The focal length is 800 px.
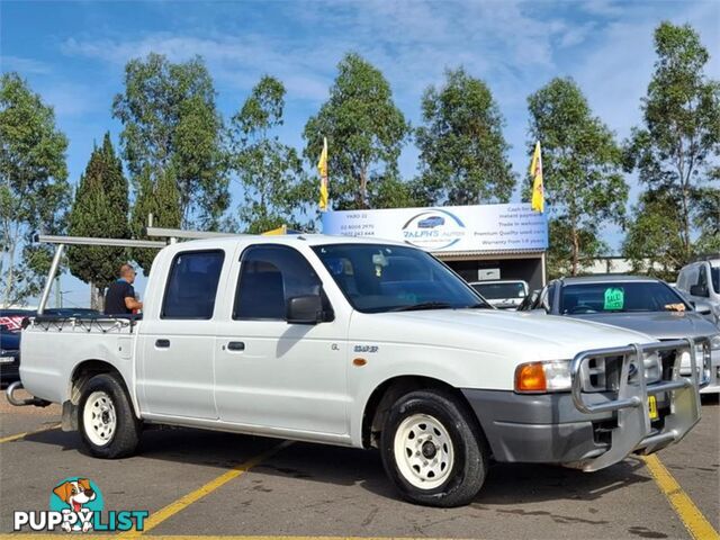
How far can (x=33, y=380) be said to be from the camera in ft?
26.0

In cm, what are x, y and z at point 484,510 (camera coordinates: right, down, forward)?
(80, 155, 514)

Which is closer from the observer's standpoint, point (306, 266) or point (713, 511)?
point (713, 511)

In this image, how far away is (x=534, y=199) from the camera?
31.3m

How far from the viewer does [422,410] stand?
205 inches

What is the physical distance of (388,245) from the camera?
666 cm

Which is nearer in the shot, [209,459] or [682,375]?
[682,375]

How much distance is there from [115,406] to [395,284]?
9.48ft

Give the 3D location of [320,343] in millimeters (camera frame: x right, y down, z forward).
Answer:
(-289, 533, 5766)

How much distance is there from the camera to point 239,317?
20.9ft

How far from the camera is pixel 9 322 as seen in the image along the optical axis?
48.3 ft

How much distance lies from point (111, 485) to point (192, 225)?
123ft

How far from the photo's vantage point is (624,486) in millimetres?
5707

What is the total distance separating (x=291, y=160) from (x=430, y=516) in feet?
113

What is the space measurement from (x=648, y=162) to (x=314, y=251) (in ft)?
103

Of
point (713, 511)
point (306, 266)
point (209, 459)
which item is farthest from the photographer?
point (209, 459)

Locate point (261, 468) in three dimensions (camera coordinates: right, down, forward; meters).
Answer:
(-0.83, 1.67, 6.71)

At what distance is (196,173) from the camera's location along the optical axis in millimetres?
41375

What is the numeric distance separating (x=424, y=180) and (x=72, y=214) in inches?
684

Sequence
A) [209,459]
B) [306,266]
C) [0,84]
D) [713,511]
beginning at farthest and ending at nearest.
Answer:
[0,84], [209,459], [306,266], [713,511]

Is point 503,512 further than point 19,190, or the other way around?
point 19,190

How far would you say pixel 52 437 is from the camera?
8.83 meters

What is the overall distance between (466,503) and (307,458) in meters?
2.24
